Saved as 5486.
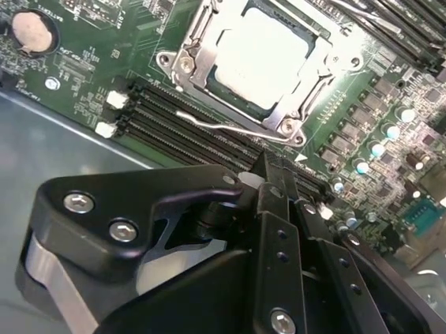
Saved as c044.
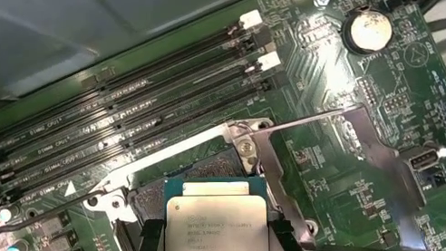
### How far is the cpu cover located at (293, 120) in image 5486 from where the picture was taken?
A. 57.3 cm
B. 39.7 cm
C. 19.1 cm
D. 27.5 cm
C.

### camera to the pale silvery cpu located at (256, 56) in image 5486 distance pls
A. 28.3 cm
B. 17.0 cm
B.

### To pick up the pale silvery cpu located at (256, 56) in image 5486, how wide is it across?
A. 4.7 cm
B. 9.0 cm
A.

